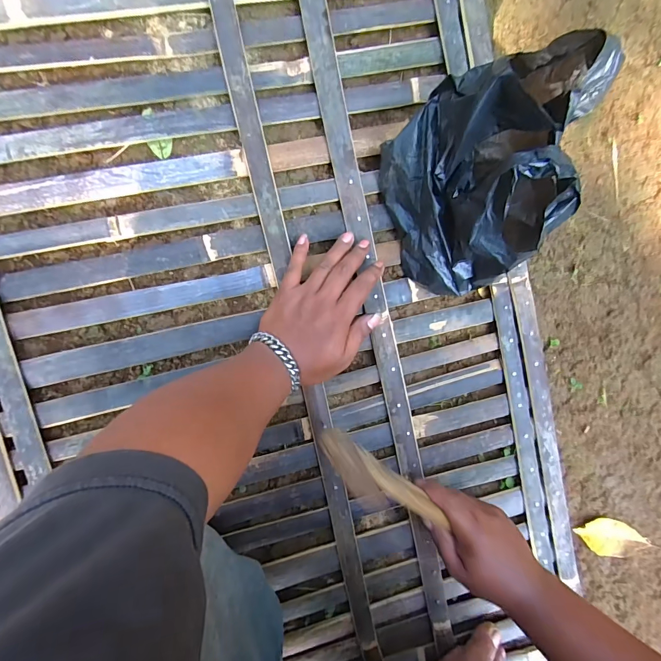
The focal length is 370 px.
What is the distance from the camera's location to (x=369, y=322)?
15.36 inches

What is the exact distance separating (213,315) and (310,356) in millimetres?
136

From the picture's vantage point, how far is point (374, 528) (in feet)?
1.510

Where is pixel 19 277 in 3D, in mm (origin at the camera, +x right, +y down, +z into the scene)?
(-329, -56, 387)

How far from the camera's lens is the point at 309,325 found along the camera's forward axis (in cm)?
37.1

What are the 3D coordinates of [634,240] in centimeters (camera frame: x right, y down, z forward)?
(40.4, -12.0, 48.6)

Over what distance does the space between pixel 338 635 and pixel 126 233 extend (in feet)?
1.767

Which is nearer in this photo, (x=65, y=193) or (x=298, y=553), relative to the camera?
(x=65, y=193)

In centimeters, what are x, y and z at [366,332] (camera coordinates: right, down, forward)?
(3.9, 0.2, 39.0)

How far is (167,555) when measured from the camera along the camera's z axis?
15.1cm

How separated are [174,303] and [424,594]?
467 mm

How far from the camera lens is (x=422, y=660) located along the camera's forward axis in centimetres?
46.9

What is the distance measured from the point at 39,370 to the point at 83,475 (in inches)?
12.05

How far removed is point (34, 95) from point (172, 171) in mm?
151

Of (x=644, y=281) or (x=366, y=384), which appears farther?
(x=644, y=281)

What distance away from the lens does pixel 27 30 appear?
38.5 centimetres

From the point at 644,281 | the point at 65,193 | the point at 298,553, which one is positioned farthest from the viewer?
the point at 644,281

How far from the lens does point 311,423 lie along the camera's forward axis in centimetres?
42.4

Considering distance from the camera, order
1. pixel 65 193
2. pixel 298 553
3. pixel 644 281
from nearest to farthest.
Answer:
1. pixel 65 193
2. pixel 298 553
3. pixel 644 281

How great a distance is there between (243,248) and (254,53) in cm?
22.5

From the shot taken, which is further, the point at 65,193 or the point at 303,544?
the point at 303,544

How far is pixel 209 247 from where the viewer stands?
0.405 metres

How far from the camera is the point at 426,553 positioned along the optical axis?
17.92 inches
